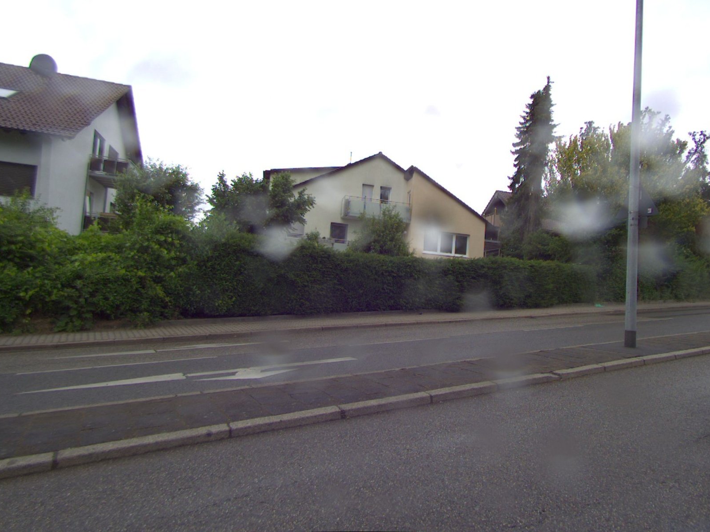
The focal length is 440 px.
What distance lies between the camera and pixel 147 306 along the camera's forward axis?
12.6m

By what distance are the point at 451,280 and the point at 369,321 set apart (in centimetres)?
565

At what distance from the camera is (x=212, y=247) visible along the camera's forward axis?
1359 centimetres

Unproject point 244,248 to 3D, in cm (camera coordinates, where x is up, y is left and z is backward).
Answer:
(53, 352, -1406)

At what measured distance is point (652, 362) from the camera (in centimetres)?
752

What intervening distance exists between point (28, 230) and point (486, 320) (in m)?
13.7

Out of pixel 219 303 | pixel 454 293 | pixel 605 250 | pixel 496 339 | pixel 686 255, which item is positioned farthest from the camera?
pixel 686 255

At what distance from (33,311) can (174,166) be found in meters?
7.21

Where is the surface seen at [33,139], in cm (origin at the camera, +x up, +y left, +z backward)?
(508, 1348, -1857)

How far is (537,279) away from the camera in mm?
21189

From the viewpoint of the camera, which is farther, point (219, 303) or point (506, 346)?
point (219, 303)

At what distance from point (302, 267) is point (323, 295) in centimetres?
125

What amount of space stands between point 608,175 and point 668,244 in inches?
305

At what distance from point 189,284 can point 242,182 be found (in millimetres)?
11976

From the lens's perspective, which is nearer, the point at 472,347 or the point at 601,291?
the point at 472,347

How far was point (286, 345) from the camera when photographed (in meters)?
14.7

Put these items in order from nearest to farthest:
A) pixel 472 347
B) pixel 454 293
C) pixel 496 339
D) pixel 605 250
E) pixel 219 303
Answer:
pixel 472 347 < pixel 496 339 < pixel 219 303 < pixel 454 293 < pixel 605 250

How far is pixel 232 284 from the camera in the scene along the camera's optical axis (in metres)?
13.7

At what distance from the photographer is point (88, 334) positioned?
35.1 ft

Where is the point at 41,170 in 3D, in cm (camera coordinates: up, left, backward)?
(378, 1295, -1829)

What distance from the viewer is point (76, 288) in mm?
11648

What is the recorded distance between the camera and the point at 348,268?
51.8ft

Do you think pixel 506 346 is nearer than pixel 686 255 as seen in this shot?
Yes
